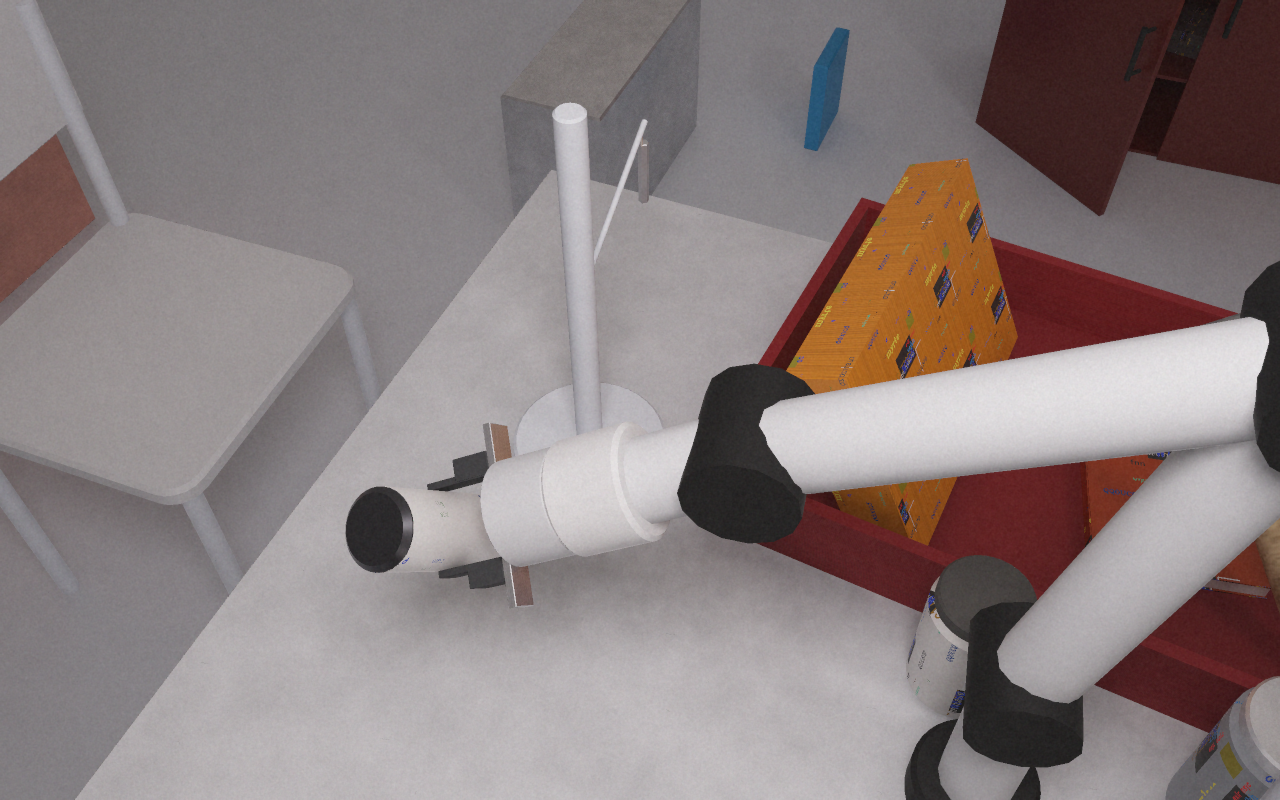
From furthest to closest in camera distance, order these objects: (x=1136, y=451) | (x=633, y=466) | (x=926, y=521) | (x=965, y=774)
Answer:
(x=926, y=521), (x=965, y=774), (x=633, y=466), (x=1136, y=451)

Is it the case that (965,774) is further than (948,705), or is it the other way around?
(948,705)

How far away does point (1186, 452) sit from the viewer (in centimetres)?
54.3

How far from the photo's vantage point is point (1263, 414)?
0.467 meters

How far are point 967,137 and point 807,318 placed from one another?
1690 mm

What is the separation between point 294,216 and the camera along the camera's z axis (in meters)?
2.450

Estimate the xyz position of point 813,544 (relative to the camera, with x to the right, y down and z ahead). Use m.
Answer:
(0.146, 0.122, 0.971)

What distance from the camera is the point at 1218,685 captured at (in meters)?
0.848

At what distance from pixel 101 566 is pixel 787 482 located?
5.210 feet

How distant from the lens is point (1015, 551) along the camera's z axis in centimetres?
100.0

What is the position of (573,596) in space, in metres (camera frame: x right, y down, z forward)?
(-0.056, 0.167, 0.976)

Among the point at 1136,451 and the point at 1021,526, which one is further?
the point at 1021,526

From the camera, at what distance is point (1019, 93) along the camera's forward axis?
249.0cm

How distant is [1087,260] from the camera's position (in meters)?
2.341

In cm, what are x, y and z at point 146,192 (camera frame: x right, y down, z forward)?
(-107.5, -45.2, 250.6)

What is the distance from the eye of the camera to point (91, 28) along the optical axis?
294.7 centimetres

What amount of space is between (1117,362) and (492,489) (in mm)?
368

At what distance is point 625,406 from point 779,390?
1.483 feet

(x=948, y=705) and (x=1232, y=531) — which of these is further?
(x=948, y=705)

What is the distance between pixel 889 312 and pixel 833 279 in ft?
0.861

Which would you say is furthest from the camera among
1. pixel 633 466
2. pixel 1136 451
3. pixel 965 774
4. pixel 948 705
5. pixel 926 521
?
pixel 926 521

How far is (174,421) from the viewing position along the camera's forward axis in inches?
57.90

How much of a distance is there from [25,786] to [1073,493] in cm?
146.8
